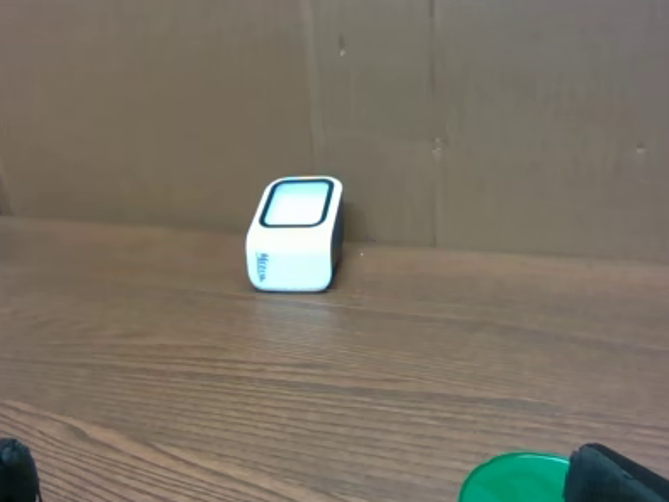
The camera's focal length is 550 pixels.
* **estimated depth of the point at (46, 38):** 78.1 cm
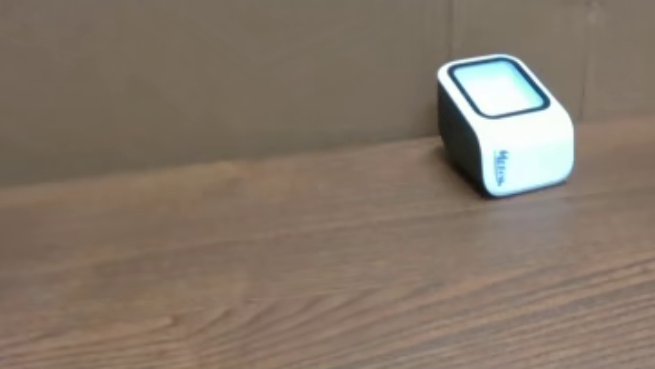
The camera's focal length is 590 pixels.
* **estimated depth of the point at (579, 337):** 33.6 cm
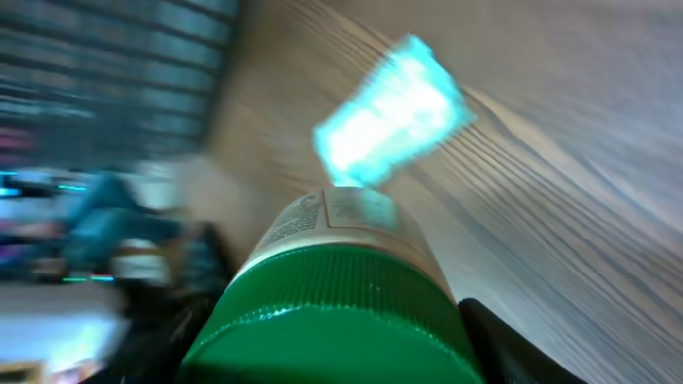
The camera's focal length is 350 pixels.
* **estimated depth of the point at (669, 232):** 17.6 cm
